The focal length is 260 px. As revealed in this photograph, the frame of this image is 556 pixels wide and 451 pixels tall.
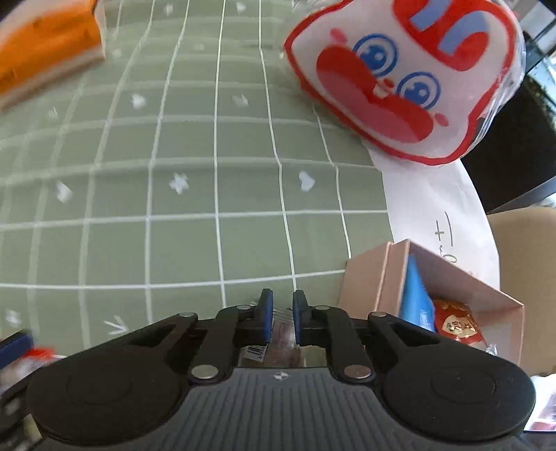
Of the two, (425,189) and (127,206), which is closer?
(127,206)

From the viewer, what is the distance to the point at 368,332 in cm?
8.5

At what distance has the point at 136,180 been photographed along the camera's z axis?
0.172 meters

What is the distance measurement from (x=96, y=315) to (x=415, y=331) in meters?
0.181

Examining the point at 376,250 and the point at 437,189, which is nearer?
the point at 376,250

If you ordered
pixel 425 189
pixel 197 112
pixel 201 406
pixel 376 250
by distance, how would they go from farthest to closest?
pixel 425 189
pixel 197 112
pixel 376 250
pixel 201 406

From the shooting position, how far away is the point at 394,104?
0.652ft

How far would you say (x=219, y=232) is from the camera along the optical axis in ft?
0.588

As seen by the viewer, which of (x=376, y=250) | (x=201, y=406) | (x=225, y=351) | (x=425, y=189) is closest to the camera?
(x=201, y=406)

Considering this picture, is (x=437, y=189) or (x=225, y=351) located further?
(x=437, y=189)

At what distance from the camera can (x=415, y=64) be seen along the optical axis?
159mm

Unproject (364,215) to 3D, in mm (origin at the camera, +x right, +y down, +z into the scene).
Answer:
(72, -17, 218)

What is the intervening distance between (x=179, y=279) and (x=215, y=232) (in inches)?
1.64

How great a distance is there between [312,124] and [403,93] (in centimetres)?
9.4

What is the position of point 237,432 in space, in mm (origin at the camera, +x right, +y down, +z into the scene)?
(-8, 36, 36)

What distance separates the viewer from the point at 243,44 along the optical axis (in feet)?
0.826

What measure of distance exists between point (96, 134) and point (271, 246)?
0.183m

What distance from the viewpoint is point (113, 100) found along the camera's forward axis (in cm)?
18.6

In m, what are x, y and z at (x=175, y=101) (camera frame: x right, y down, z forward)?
(-0.098, -0.123, 0.203)

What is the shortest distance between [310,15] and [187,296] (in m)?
0.260

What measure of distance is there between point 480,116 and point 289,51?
0.198 m

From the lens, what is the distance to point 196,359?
0.193ft

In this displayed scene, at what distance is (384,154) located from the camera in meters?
0.249
